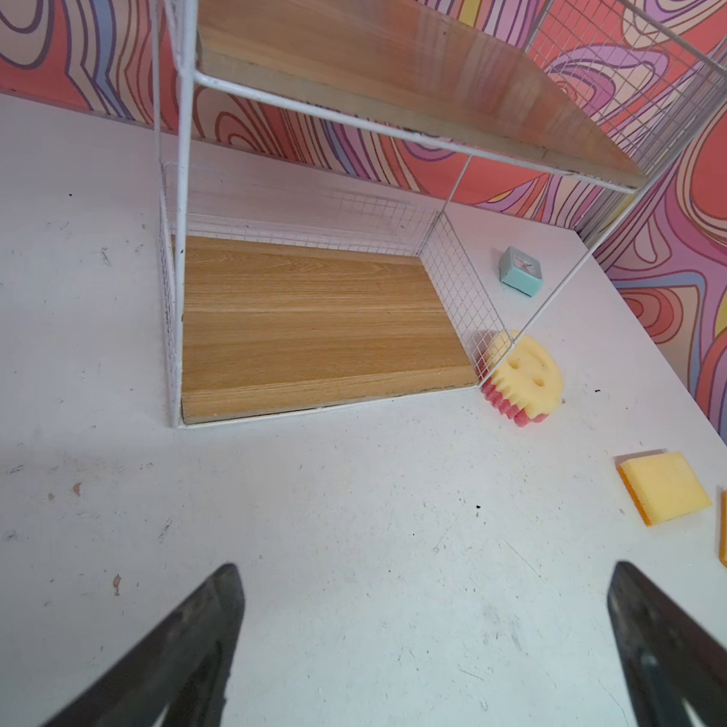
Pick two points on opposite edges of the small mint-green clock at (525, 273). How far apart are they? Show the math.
Physical span ≈ 7.3 cm
Edges: (500, 260), (543, 283)
Span in the image = √((543 - 500)² + (283 - 260)²) = 49 px
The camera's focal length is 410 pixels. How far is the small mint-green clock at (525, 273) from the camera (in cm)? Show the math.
Depth = focal length × physical span / span in the image = 410 × 7.3 / 49 = 61.1 cm
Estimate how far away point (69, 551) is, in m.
0.24
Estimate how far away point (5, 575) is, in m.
0.23
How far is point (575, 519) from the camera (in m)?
0.42
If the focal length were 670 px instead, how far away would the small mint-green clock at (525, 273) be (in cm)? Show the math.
Depth = focal length × physical span / span in the image = 670 × 7.3 / 49 = 99.8 cm
